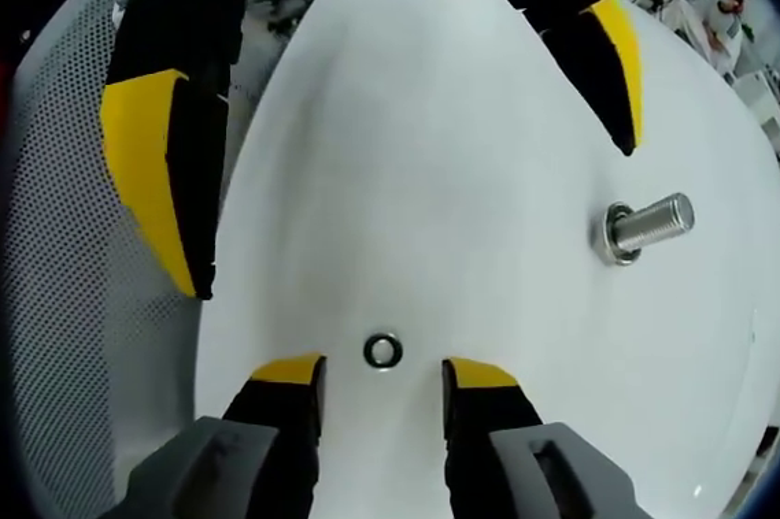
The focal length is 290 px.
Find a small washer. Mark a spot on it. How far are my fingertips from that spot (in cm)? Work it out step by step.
Where the fingertips would meet: at (380, 366), depth ≈ 12.5 cm
Small washer: at (384, 349), depth ≈ 13.8 cm
Forward = object depth − fingertip depth = 13.8 − 12.5 = 1.3 cm
Right of the fingertips ≈ 0.2 cm
Down from the fingertips ≈ -0.3 cm
Straight-line distance = √(forward² + right² + down²) = √(1.3² + 0.2² + (-0.3)²) = 1.3 cm
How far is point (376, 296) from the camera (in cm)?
14.4
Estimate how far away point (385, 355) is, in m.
0.14
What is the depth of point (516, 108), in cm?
16.1
